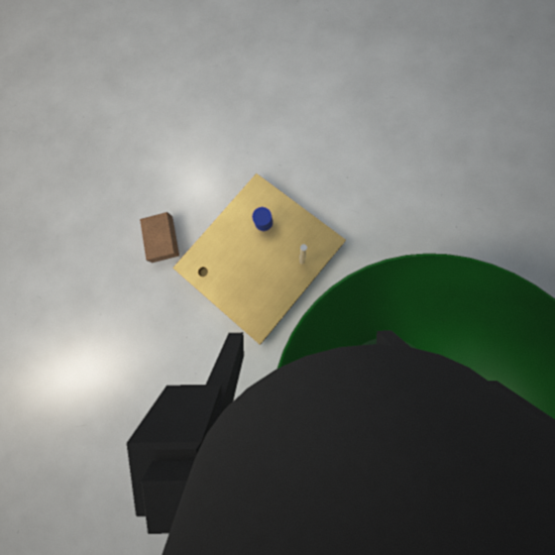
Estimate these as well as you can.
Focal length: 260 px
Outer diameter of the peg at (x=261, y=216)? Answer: roughly 21 mm
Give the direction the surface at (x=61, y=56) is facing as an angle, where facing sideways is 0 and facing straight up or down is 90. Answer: roughly 90°
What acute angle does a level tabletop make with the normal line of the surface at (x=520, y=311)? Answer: roughly 18°
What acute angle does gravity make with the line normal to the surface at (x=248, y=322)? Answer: roughly 0°
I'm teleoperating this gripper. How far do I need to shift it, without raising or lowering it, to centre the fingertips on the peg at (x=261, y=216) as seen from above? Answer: roughly 129 mm
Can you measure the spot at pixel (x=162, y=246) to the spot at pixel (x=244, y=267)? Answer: roughly 98 mm
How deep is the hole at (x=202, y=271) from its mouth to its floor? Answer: roughly 8 mm
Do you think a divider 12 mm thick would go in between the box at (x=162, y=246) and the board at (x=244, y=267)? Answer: no
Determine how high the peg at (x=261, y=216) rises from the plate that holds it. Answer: roughly 18 mm
